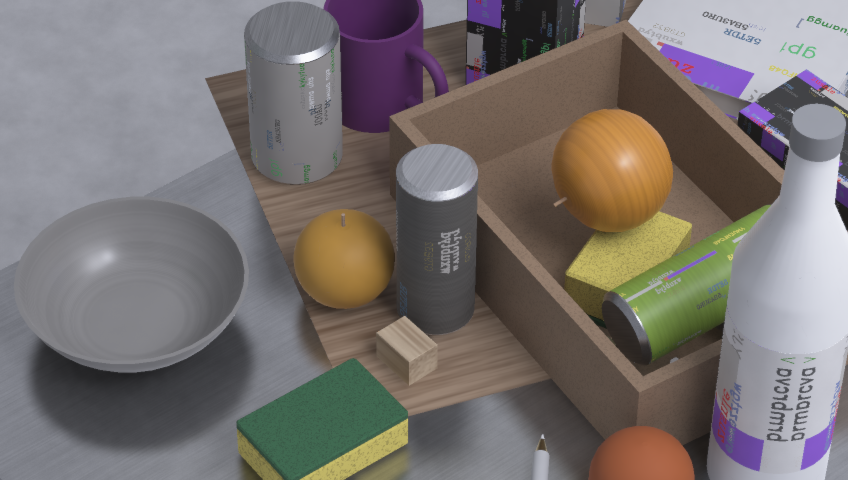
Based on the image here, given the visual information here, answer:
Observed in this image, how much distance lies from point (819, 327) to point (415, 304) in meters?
0.314

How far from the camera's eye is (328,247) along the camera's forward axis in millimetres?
1692

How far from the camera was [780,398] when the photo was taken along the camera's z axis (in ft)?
5.025

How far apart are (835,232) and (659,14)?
0.488 metres

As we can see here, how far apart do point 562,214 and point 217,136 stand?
116.9 cm

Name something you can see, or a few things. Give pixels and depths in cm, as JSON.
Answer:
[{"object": "bowl", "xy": [131, 283], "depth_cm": 174.5}, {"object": "can", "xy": [675, 296], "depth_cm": 160.7}]

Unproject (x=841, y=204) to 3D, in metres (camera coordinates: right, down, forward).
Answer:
(0.283, -0.024, 1.726)

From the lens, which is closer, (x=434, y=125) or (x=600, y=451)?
(x=600, y=451)

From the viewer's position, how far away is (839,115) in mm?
1427

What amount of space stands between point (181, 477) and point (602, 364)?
0.915 ft

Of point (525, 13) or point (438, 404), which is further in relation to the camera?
point (525, 13)

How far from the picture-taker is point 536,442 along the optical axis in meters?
1.651

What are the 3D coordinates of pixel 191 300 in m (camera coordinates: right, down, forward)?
(-0.159, 0.041, 1.733)

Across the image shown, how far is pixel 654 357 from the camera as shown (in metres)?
1.613

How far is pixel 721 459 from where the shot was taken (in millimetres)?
1600

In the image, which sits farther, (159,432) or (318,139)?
(318,139)

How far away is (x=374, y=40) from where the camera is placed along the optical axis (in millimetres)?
1800

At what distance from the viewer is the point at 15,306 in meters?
1.735
